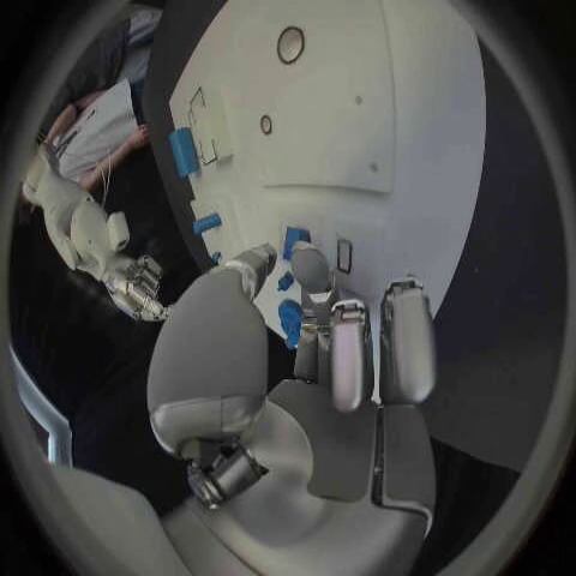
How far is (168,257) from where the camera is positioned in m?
0.54

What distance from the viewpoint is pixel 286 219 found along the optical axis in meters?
0.14

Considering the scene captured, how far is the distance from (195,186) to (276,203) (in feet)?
0.68

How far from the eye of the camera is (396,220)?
0.08 meters

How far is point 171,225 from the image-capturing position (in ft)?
1.66

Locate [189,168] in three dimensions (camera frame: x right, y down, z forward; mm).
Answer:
(-148, -142, 192)

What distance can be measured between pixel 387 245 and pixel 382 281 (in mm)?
23

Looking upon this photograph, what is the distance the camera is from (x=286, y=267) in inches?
7.27

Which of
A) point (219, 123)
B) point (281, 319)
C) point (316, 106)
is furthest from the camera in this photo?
point (281, 319)

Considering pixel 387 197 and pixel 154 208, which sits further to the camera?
pixel 154 208

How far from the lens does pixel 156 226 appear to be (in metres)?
0.47

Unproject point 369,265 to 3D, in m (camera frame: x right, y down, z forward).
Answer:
(0.056, -0.013, 0.108)

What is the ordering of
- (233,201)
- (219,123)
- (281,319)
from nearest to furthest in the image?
(219,123) → (233,201) → (281,319)

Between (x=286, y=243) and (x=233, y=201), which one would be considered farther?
(x=233, y=201)

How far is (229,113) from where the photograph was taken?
0.12 meters

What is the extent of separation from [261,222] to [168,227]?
0.55 m

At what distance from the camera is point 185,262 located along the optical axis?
60.8cm

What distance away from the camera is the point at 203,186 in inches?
8.76

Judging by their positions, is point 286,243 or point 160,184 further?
point 160,184

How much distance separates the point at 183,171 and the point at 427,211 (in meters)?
0.28

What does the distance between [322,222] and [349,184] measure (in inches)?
1.37

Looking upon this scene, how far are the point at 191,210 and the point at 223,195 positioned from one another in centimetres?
19.7

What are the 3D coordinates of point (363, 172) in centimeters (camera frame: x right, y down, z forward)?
(4.1, -5.2, 7.8)
